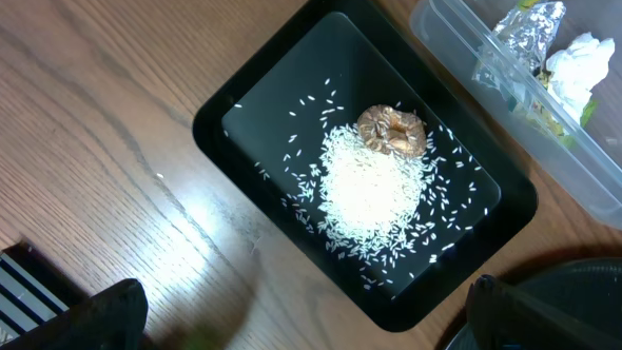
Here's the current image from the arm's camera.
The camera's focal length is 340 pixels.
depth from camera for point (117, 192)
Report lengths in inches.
13.0 inches
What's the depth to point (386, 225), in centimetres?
33.7 centimetres
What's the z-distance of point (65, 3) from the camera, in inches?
12.1 inches
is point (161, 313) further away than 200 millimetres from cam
Yes
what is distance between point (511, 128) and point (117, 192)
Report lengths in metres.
0.386 metres
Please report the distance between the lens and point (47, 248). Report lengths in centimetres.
33.4 centimetres
